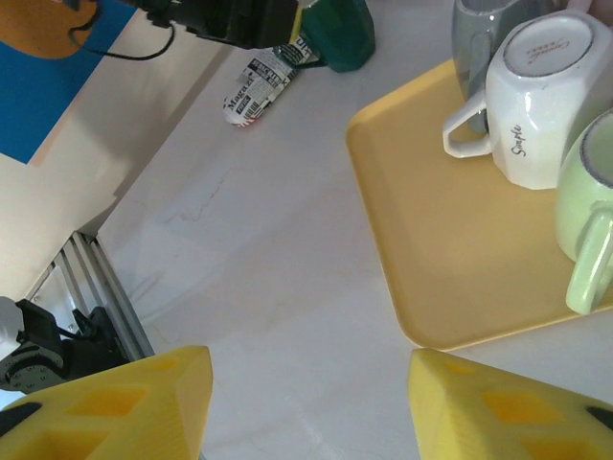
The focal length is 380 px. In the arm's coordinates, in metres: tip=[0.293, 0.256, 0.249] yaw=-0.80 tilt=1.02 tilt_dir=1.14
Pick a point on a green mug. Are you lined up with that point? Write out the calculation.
Green mug: pixel (343, 34)
Going straight down, the gripper lands at: (467, 396)
Offset right in the picture ≈ -0.057 m
Offset up in the picture ≈ 0.358 m
Picture right, in the arm's axes = (cos(yaw), sin(yaw)) = (cos(-0.80), sin(-0.80)) = (0.697, -0.717)
Picture up, in the arm's axes = (-sin(yaw), cos(yaw)) = (0.717, 0.697)
Move = offset right · picture right + offset up · picture up = -0.057 · (0.697, -0.717) + 0.358 · (0.717, 0.697) = (0.217, 0.290) m
New position = tip + move = (0.293, 0.256) + (0.217, 0.290) = (0.510, 0.546) m
Length of the move = √(0.217² + 0.290²) = 0.362 m
Lined up (within 0.02 m)? 0.362 ≥ 0.02, so no
